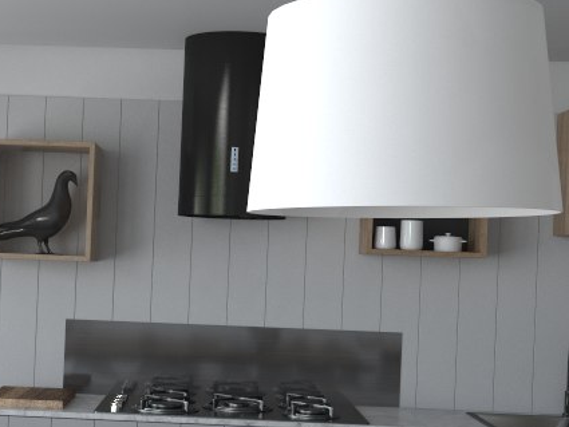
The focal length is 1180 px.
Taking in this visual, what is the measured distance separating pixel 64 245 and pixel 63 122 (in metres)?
0.50

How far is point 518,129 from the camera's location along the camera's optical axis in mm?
1600

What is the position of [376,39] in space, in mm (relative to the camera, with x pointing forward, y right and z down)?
(1573, 118, -227)

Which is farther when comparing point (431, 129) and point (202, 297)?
point (202, 297)

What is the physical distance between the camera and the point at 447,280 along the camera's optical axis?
479 cm

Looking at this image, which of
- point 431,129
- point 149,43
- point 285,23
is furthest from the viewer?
point 149,43

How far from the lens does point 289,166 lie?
1.62 m

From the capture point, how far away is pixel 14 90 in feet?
15.5

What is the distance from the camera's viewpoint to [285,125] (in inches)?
64.4

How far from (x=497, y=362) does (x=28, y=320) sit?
1.88 metres

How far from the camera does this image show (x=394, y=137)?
61.1 inches

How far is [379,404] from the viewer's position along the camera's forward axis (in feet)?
15.6

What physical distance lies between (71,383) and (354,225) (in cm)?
130

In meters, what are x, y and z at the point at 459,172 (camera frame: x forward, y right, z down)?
(1.55, 0.22, -0.05)

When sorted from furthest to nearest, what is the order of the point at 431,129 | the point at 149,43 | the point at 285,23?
the point at 149,43, the point at 285,23, the point at 431,129

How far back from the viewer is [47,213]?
4502mm

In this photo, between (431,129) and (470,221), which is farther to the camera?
(470,221)

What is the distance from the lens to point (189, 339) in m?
4.72

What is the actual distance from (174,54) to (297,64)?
3199 mm

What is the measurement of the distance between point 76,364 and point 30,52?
4.19 feet

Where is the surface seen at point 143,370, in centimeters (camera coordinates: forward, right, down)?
(470, -56, 63)

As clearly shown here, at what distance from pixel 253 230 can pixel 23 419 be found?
1216mm
